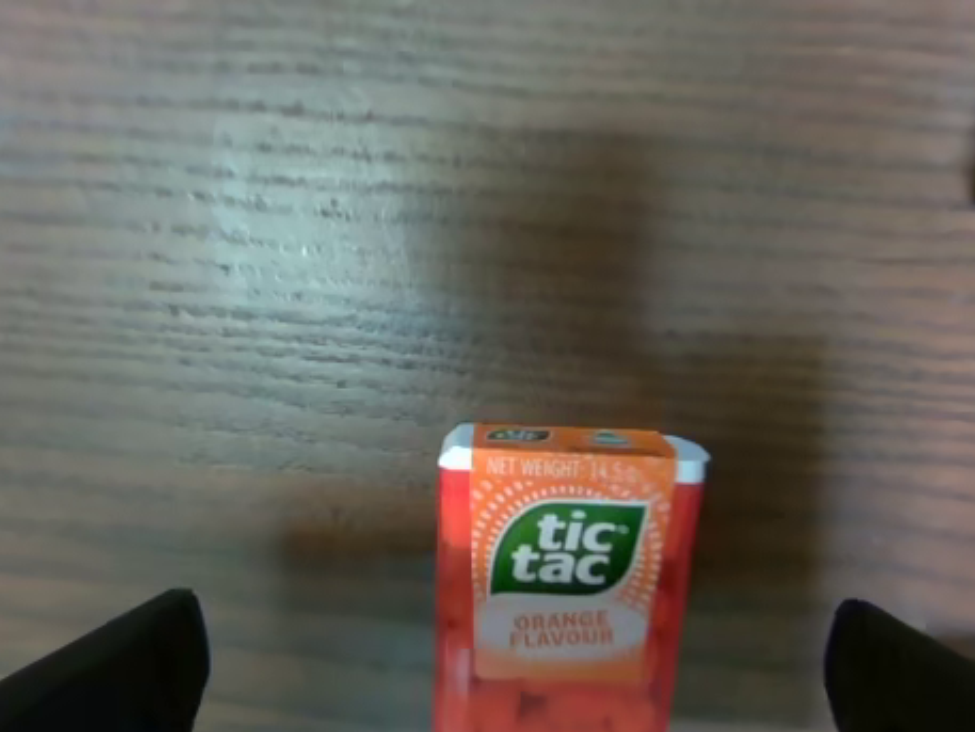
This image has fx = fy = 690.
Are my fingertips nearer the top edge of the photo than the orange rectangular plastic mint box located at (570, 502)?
no
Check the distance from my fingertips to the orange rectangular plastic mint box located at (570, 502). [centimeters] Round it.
2 centimeters
